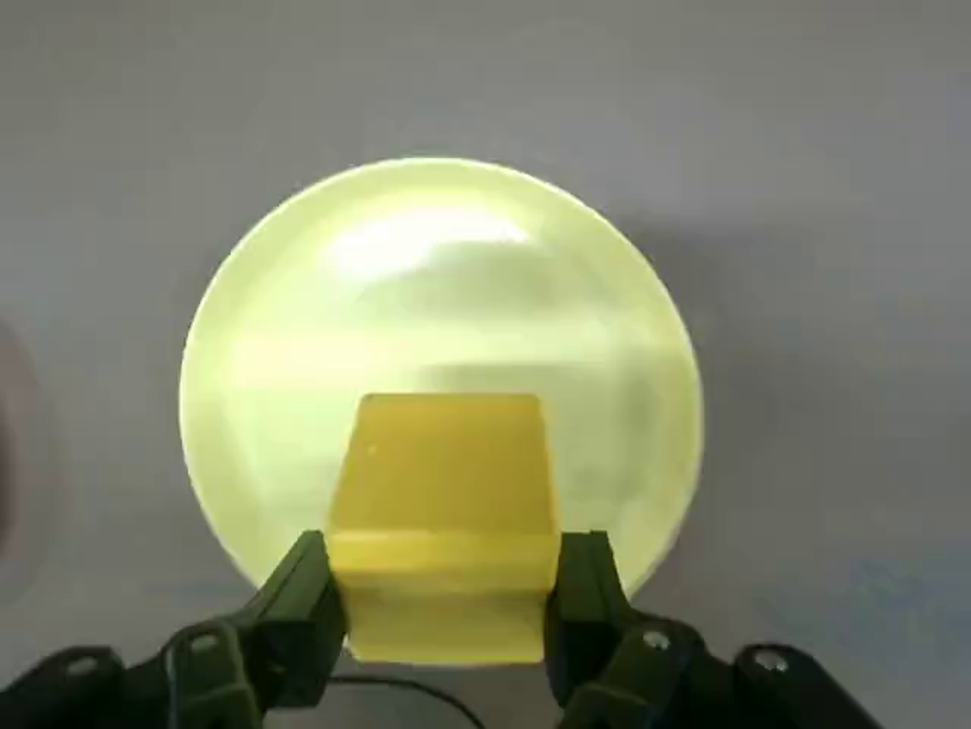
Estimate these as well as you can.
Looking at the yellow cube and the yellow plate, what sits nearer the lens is the yellow cube.
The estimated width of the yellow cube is 0.046 m.
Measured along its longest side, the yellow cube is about 0.065 m.
